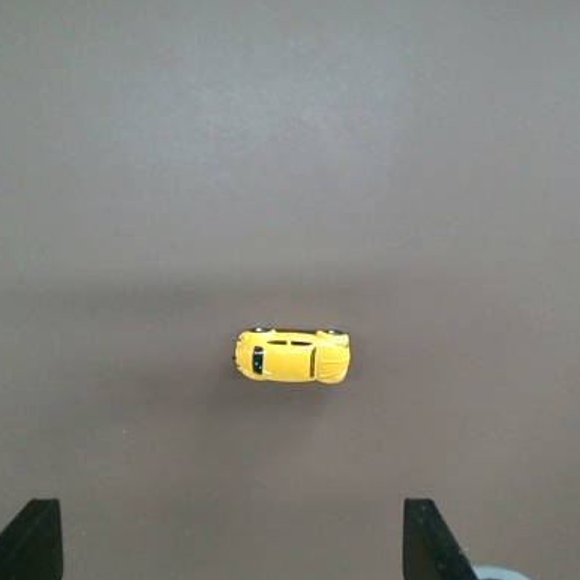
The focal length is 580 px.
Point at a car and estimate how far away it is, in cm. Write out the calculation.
Location: (292, 357)
Edge pixels: (234, 353), (349, 358)
Size in pixels = sqrt((349 - 234)^2 + (358 - 353)^2) = 115 px
Physical size ≈ 10.5 cm
Depth = focal length * physical size / size in pixels = 580 * 10.5 / 115 = 53.0 cm
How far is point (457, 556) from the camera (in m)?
0.118
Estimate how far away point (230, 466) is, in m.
0.571
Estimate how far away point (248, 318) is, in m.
0.547
